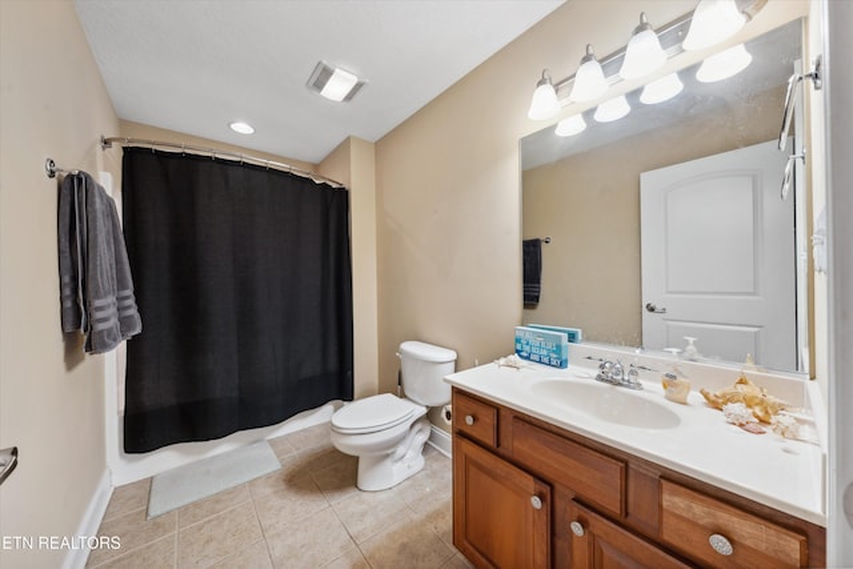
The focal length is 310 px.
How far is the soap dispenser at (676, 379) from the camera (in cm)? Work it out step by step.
Endpoints: (679, 349), (674, 402)
Real size ≈ 16.5 cm
Apparent size = √((679 - 674)² + (402 - 349)²) = 53 px
Distance = focal length × real size / apparent size = 310 × 16.5 / 53 = 96.5 cm
